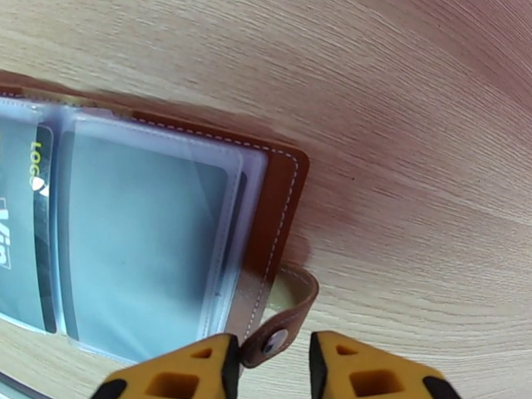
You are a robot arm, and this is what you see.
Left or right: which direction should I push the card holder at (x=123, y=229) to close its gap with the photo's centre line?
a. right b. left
a.
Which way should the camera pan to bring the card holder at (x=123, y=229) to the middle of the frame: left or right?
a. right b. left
b.
